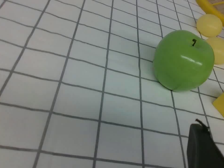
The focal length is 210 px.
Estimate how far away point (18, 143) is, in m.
0.18
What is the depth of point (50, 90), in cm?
22.5
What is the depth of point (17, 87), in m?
0.21
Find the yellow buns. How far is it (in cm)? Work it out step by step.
Location: (209, 25)
Edges: (196, 25), (222, 25)
Apparent size = 222 - 196 = 26 px
Real size: about 5.1 cm
Depth = focal length * real size / apparent size = 210 * 5.1 / 26 = 41.2 cm
